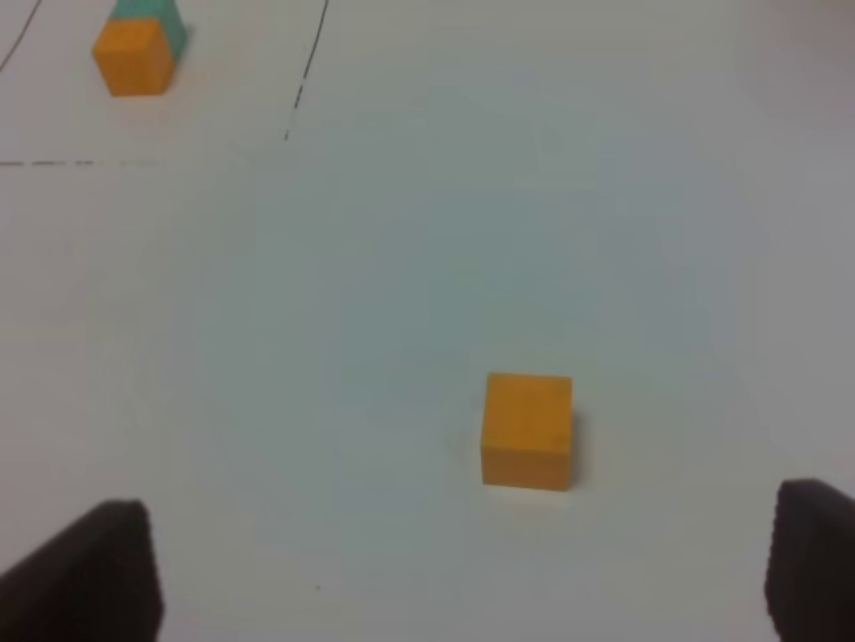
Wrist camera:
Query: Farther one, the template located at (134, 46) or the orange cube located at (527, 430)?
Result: The template is further.
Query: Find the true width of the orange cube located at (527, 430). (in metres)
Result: That'd be about 0.041m.
